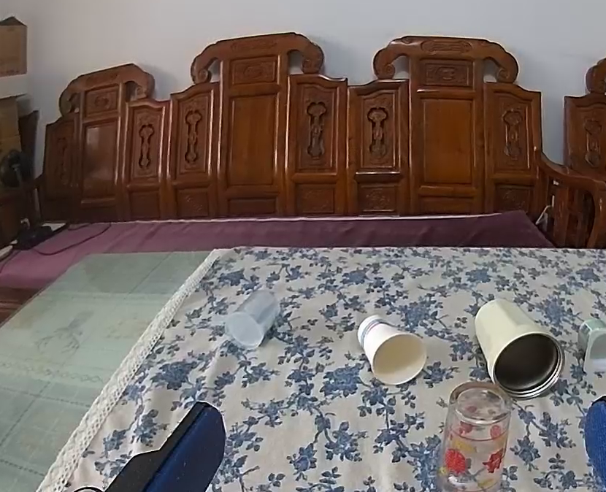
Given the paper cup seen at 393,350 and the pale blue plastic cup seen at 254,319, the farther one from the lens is the pale blue plastic cup.
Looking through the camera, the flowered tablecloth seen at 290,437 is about 45.9 cm away.
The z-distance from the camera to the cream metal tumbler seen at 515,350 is 49.0 cm.
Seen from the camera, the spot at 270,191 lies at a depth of 164.6 cm.
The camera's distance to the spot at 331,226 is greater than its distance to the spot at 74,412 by 95.3 cm.
